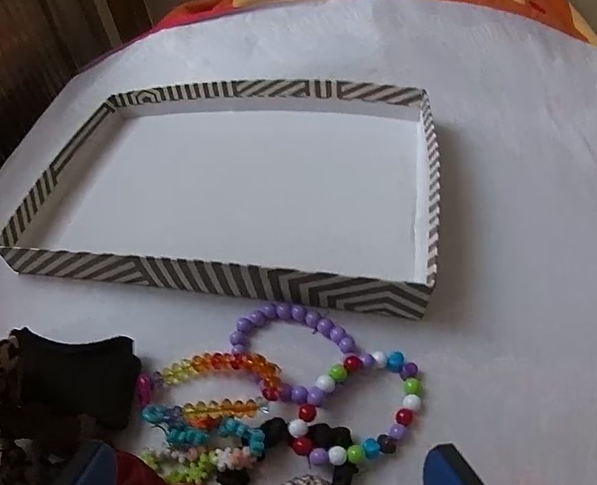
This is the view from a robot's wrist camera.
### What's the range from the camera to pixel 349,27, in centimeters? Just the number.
44.3

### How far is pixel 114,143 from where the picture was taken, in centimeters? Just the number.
40.6

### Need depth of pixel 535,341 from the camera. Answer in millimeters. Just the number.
227

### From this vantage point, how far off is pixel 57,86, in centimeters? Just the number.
62.9

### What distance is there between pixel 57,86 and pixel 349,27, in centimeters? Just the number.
51.2

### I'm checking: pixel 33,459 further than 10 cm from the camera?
Yes.

